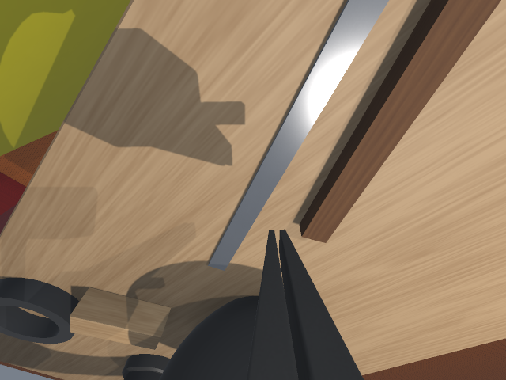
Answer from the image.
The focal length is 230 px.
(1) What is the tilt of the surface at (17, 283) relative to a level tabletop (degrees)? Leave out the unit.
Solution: 90
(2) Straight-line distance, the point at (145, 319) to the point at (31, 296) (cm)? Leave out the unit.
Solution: 12.4
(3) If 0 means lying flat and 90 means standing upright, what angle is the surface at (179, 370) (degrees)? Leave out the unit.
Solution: 81
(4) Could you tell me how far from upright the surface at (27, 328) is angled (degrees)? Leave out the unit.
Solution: 0
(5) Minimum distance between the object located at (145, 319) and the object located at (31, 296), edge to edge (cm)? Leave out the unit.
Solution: 1.1
